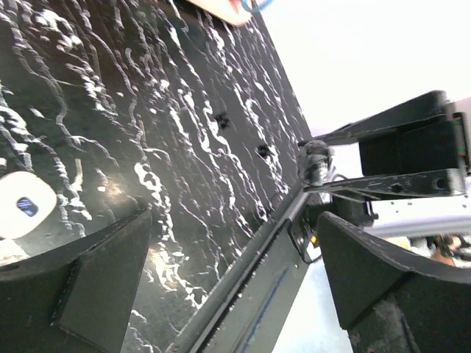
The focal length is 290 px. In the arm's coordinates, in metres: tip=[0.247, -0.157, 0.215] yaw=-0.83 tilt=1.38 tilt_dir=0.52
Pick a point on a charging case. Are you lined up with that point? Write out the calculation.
Charging case: pixel (28, 200)
Spot straight below the gripper: (70, 254)
Gap right in the picture ≈ -0.052 m
Gap up in the picture ≈ 0.035 m
Picture right, in the arm's axes = (cos(yaw), sin(yaw)) = (cos(-0.83), sin(-0.83)) = (0.675, -0.738)
Picture up, in the arm's axes = (-sin(yaw), cos(yaw)) = (0.738, 0.675)
Move = gap right · picture right + gap up · picture up = -0.052 · (0.675, -0.738) + 0.035 · (0.738, 0.675) = (-0.009, 0.062) m
Target = tip + move = (0.247, -0.157) + (-0.009, 0.062) = (0.238, -0.095) m
Distance to move = √((-0.009)² + 0.062²) = 0.063 m
Lined up (within 0.02 m)? 0.063 ≥ 0.02, so no
